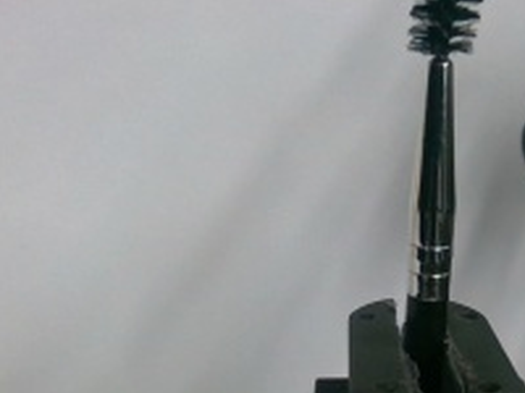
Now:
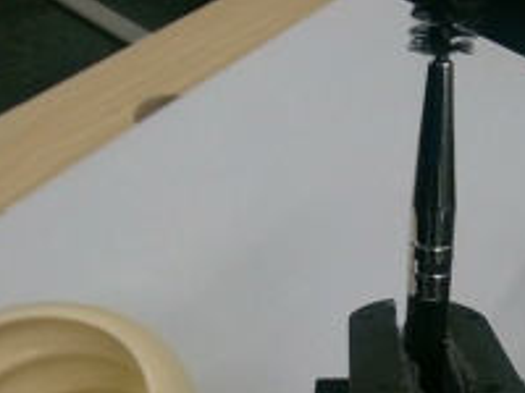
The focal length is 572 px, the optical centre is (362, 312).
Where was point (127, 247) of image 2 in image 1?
out of view
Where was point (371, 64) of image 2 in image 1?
out of view
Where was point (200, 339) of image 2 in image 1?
out of view
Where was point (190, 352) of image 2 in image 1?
out of view
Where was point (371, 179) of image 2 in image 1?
out of view
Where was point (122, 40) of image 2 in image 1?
out of view
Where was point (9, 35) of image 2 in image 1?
out of view
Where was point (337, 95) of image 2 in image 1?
out of view
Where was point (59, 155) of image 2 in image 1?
out of view
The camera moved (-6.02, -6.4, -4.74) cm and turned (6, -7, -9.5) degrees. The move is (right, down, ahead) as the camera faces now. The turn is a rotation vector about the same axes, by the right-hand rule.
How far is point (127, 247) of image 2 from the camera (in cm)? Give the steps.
Match in image 1: out of view, so can't triangulate
Depth ≈ 33.3 cm
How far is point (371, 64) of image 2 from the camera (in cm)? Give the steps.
Match in image 1: out of view, so can't triangulate
Depth ≈ 46.2 cm
